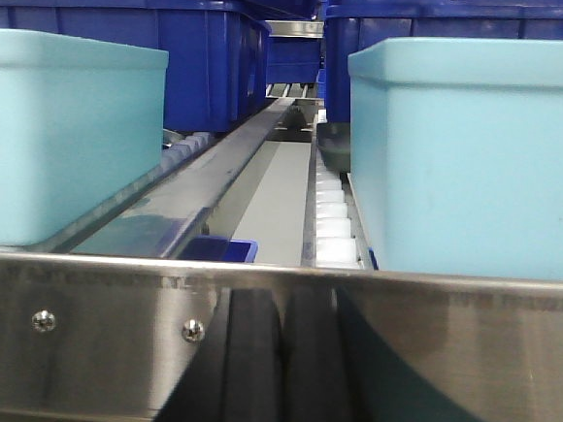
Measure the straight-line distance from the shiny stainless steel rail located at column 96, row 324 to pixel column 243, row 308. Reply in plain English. Close to 5.2 in.
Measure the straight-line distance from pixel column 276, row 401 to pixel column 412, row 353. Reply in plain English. Close to 5.8 in.
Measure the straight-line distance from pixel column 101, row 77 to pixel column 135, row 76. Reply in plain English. Close to 2.7 in.
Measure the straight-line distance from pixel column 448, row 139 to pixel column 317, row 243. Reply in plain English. Close to 4.7 in.
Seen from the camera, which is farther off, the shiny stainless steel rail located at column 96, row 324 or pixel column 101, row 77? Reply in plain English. Pixel column 101, row 77 is further.
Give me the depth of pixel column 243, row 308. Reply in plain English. The camera is 4.1 in from pixel column 243, row 308.
